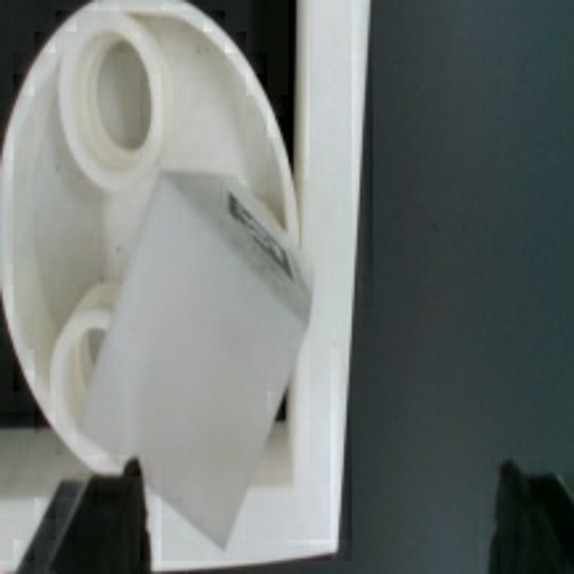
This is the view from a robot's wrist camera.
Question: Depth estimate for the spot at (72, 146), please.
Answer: The depth is 14.2 cm.

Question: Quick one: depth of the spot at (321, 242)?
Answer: Its depth is about 15.2 cm.

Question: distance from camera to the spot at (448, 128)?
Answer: The spot at (448, 128) sits about 18.1 cm away.

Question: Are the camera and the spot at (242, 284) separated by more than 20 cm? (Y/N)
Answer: N

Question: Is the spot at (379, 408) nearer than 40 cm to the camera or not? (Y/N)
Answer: Y

